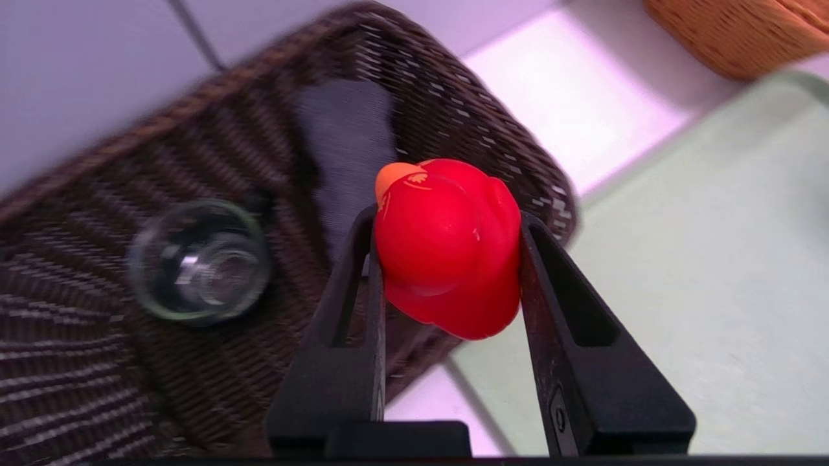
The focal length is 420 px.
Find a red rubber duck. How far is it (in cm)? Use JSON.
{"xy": [447, 250], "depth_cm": 9.7}
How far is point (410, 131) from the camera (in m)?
0.29
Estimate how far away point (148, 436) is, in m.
0.24
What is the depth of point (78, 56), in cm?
19.4
